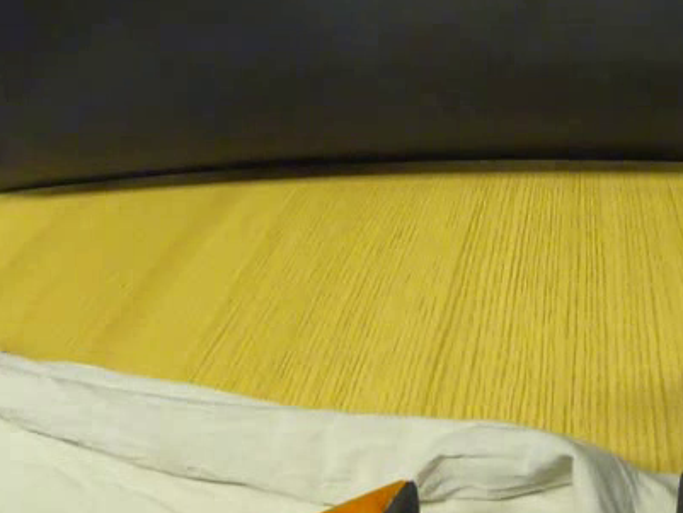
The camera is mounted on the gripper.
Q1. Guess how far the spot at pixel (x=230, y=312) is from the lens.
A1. 30.1 centimeters.

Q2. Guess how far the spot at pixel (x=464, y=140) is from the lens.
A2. 34.5 centimeters.

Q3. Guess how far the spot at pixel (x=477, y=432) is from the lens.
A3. 18.6 centimeters.

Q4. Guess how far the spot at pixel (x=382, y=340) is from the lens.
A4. 25.8 centimeters.

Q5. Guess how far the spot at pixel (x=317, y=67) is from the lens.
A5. 33.2 centimeters.

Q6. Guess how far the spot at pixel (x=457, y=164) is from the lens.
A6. 37.3 centimeters.

